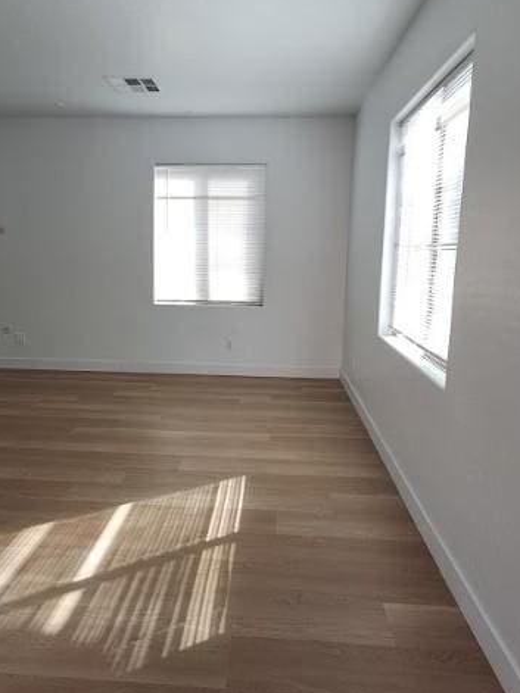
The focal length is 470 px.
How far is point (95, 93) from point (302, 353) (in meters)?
3.29

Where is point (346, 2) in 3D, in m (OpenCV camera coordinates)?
(0.47, -1.89, 2.54)

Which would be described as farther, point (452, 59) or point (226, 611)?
point (452, 59)

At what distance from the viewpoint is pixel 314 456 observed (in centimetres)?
330

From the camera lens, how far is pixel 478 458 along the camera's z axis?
183cm

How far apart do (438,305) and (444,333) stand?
182mm

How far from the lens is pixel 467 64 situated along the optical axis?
7.08 ft

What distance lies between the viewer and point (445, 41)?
7.42 feet

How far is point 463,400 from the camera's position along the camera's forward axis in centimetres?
198

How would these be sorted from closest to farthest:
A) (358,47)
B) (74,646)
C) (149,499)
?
(74,646) → (149,499) → (358,47)

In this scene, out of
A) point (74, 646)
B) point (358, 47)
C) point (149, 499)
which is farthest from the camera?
point (358, 47)

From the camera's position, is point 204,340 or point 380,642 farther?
point 204,340

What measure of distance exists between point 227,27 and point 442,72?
132cm

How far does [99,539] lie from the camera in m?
2.27

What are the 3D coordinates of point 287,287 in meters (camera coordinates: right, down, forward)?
(0.28, -0.65, 5.11)

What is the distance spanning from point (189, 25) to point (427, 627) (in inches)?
131

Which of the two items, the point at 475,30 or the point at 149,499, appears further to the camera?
the point at 149,499

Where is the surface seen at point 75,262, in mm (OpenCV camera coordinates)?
(-2069, -943, 5078)

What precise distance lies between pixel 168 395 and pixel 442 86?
10.9 feet

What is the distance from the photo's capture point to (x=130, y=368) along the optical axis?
5.30 meters

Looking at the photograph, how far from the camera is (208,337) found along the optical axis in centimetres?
523

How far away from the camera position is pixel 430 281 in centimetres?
270

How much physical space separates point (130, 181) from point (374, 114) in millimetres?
2574
